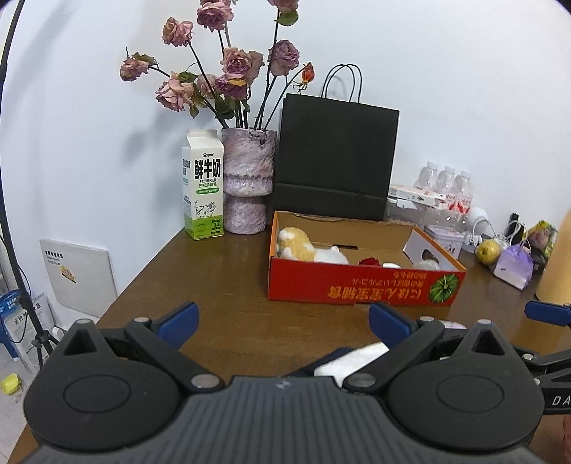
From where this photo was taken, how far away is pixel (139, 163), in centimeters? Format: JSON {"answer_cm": 66.4}
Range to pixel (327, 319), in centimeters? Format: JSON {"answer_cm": 35.4}
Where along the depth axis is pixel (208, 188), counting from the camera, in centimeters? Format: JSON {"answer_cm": 53.3}
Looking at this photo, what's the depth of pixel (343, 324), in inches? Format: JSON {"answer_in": 13.6}
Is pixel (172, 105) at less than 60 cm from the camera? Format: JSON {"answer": true}
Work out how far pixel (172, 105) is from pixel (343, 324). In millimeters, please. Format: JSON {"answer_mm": 453}
